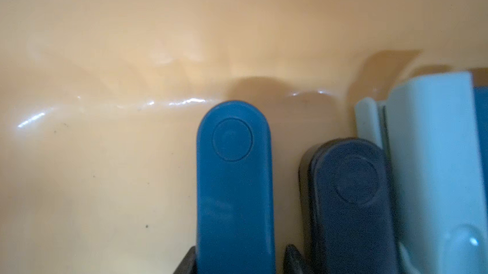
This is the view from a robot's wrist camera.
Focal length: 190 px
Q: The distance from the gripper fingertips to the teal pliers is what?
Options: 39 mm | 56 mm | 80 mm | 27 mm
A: 39 mm
